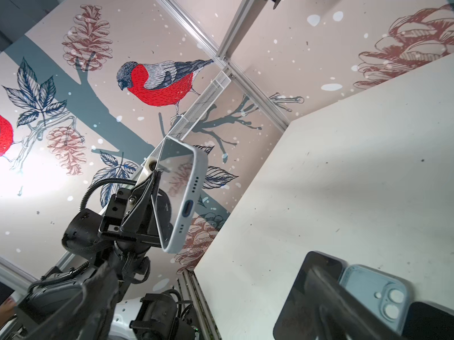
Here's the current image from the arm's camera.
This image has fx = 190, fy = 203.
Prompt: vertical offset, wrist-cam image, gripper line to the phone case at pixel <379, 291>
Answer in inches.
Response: 6.0 inches down.

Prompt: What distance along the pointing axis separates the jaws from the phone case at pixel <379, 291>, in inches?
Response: 3.4 inches.

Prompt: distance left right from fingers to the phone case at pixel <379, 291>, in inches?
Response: 8.3 inches right.

